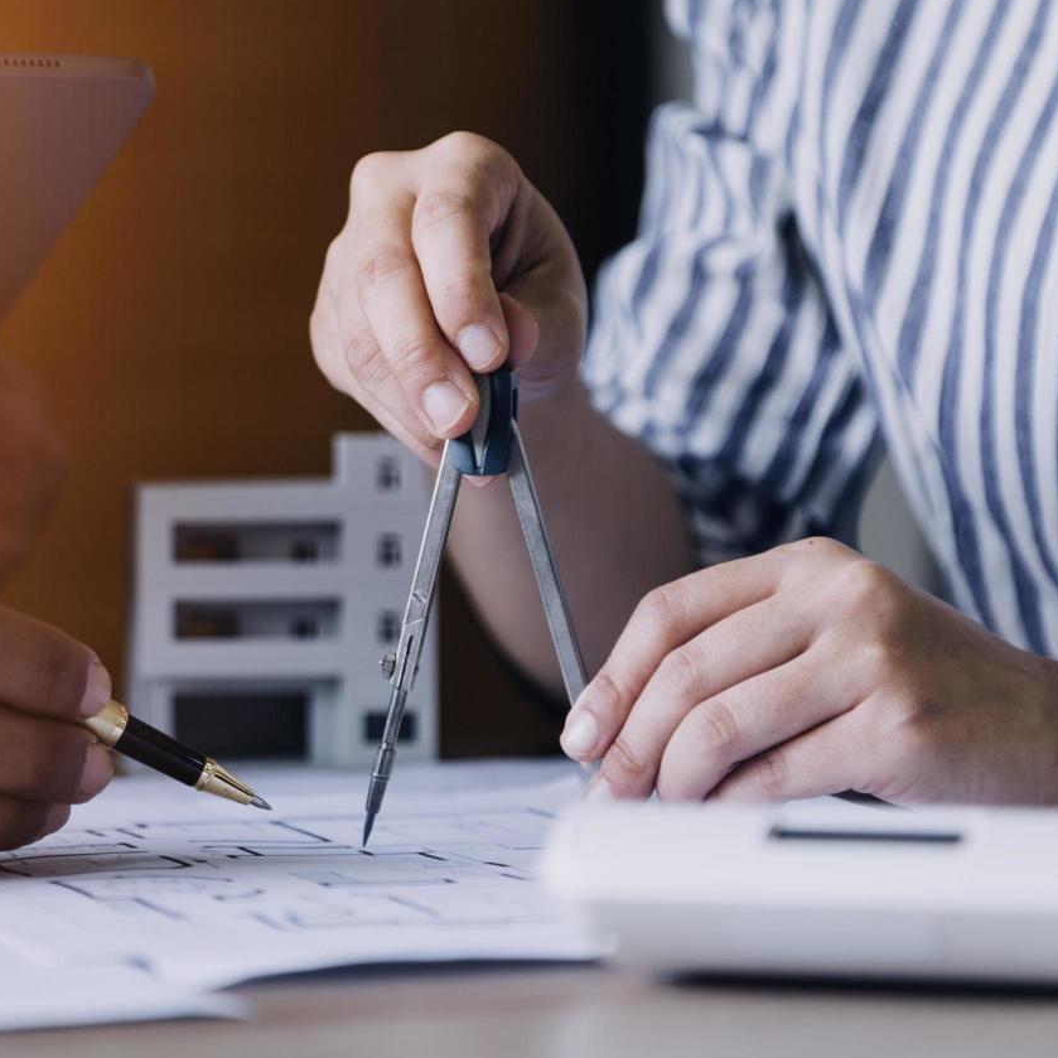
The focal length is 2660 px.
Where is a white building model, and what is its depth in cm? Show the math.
Location: (280, 609)
Edges: (188, 743), (395, 443)
Apparent size = sqrt((395 - 188)^2 + (743 - 443)^2) = 364 px
Physical size ≈ 16.4 cm
Depth = focal length * physical size / apparent size = 2660 * 16.4 / 364 = 119.8 cm
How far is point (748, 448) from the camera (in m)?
1.212
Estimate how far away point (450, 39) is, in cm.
157.3
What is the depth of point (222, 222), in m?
1.619
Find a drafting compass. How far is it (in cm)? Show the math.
Location: (450, 474)
Edges: (362, 845), (513, 375)
Apparent size = sqrt((513 - 362)^2 + (845 - 375)^2) = 494 px
Physical size ≈ 14.8 cm
Depth = focal length * physical size / apparent size = 2660 * 14.8 / 494 = 79.7 cm
